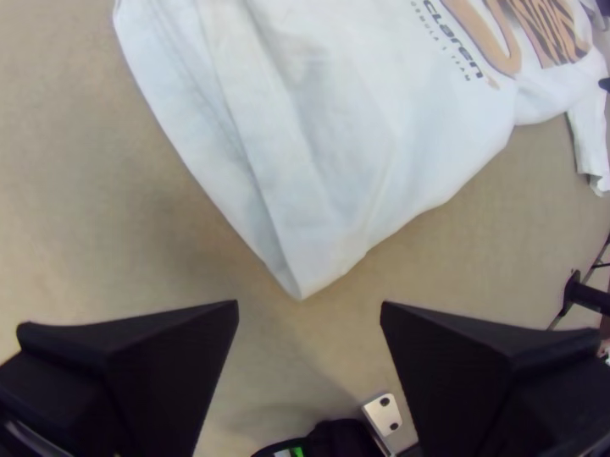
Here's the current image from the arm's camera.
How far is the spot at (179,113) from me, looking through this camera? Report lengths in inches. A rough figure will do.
Looks like 5 in.

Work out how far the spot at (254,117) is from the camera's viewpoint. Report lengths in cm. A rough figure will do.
About 14 cm.

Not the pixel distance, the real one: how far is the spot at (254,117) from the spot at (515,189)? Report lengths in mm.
~215 mm

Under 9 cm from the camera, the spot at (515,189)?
no

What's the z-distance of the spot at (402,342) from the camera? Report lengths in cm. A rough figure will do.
Maybe 9 cm.

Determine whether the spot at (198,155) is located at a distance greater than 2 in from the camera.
yes

